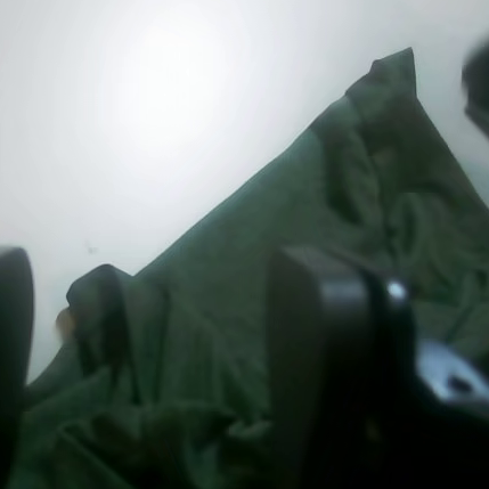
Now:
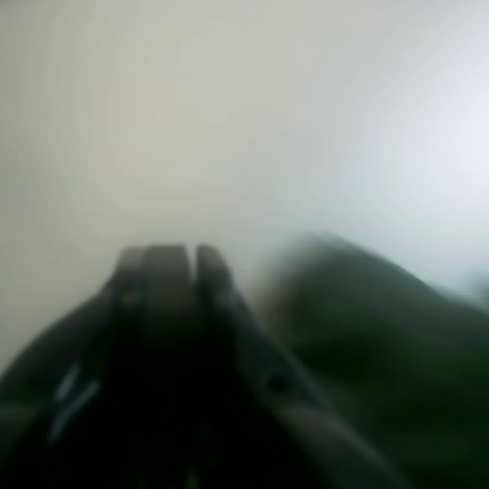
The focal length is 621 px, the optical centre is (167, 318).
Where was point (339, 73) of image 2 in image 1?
out of view
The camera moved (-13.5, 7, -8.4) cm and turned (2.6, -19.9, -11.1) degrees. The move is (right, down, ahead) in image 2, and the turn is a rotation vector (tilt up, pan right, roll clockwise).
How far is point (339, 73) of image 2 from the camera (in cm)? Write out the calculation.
Match in image 1: out of view, so can't triangulate
Depth: about 36.3 cm
